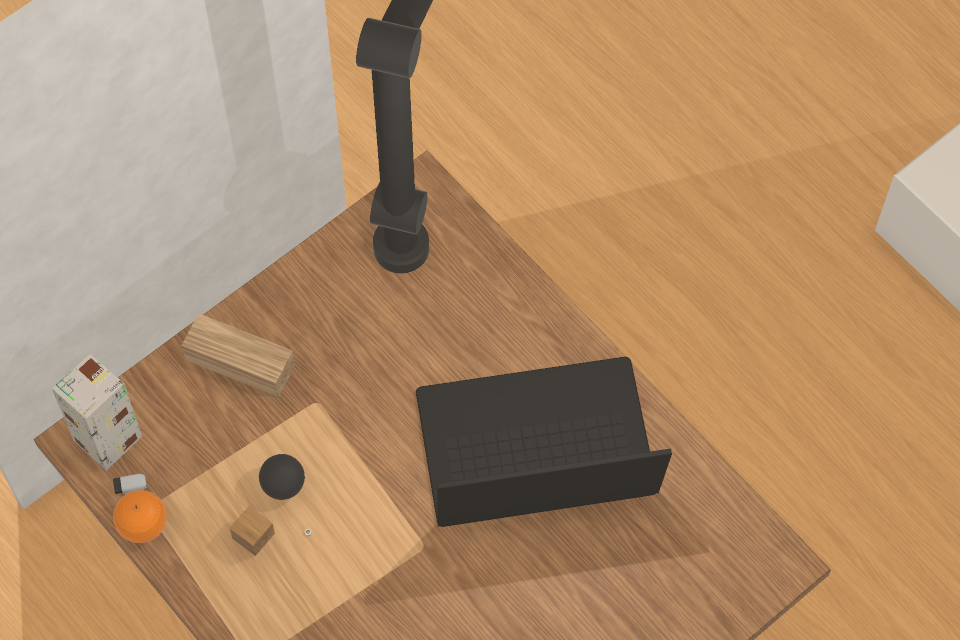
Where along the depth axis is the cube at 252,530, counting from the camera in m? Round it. 3.2
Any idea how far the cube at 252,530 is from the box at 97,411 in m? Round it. 0.3
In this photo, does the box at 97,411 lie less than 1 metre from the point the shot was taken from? no
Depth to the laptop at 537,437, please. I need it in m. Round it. 3.3
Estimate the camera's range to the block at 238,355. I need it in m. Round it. 3.3
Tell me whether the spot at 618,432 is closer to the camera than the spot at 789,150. yes
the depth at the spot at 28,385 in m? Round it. 3.8
